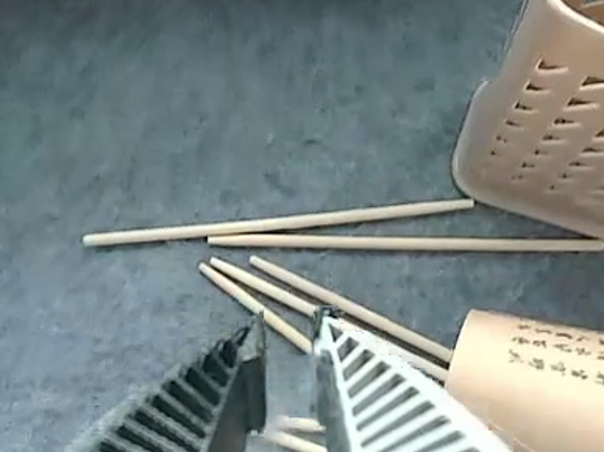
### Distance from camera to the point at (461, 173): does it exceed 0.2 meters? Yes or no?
yes

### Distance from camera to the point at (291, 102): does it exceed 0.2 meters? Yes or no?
yes

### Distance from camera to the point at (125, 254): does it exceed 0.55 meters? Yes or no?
no

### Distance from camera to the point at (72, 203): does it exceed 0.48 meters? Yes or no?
no

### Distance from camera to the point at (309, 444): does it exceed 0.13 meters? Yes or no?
yes

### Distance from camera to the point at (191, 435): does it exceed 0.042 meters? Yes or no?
yes

